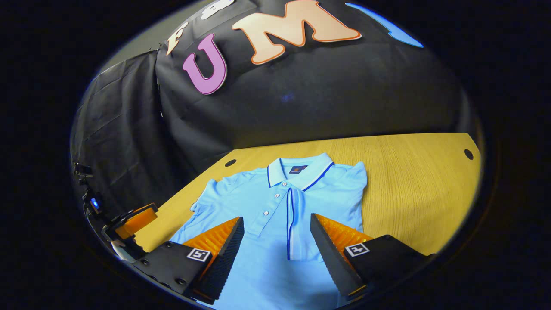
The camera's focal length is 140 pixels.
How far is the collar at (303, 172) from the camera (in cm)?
32.7
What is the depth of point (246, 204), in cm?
26.7
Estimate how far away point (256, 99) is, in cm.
41.9
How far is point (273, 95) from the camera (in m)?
0.39
